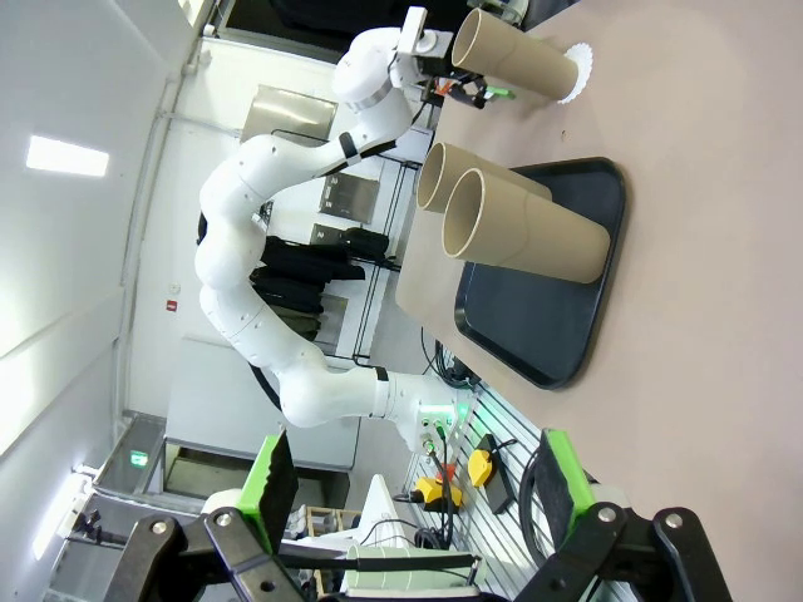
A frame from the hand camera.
**Question:** To grasp the cup near 499,225, what opening width is needed?
**Answer:** 0.073 m or so.

